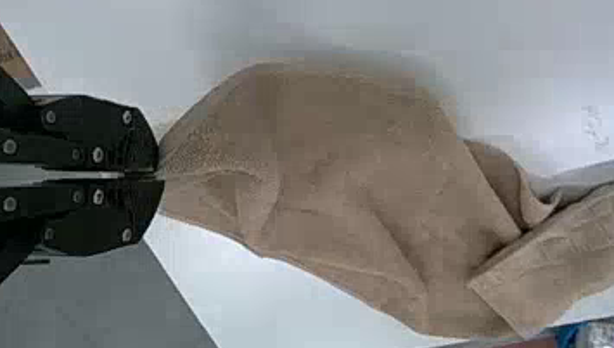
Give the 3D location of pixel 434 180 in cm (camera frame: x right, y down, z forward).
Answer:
(12.3, 0.7, 36.9)

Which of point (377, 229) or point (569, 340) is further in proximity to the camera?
point (569, 340)

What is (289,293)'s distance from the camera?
1.557ft

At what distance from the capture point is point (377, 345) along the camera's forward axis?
0.54 m

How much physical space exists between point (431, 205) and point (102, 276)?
1574 millimetres

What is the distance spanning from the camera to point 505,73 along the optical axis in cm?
33.5

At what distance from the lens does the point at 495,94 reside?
13.59 inches

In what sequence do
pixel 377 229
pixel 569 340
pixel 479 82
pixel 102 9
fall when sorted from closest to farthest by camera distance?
pixel 102 9
pixel 479 82
pixel 377 229
pixel 569 340

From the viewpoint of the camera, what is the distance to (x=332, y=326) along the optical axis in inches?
20.18

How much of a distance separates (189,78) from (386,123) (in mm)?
177

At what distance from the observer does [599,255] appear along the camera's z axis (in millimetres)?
405

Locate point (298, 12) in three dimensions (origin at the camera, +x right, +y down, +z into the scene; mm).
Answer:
(-7, -128, 297)

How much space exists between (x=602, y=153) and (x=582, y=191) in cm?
4.5

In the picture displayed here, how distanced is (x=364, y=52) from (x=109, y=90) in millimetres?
224

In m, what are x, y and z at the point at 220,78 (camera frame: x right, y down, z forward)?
(-0.075, -0.082, 0.322)

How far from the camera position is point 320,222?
15.39 inches

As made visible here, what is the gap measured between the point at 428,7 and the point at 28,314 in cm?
209.3

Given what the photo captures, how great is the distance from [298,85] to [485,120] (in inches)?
7.10

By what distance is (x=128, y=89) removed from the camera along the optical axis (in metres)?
0.32

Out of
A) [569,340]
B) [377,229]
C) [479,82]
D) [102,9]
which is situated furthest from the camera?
[569,340]

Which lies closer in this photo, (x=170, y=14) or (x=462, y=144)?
(x=170, y=14)

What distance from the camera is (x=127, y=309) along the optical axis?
65.75 inches

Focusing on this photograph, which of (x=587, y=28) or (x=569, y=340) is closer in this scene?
(x=587, y=28)
